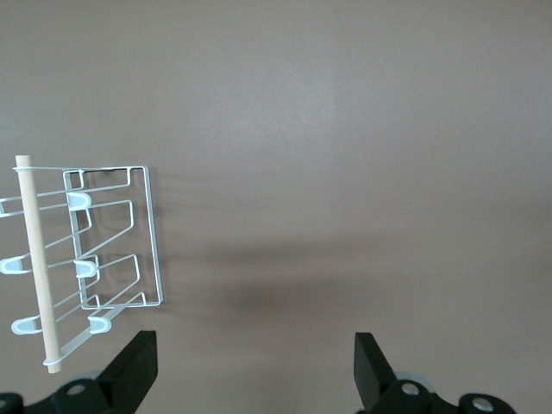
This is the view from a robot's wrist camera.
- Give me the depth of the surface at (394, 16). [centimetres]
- approx. 48.4cm
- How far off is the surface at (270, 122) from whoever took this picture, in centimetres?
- approx. 50.9cm
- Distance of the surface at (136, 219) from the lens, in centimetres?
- approx. 53.4cm
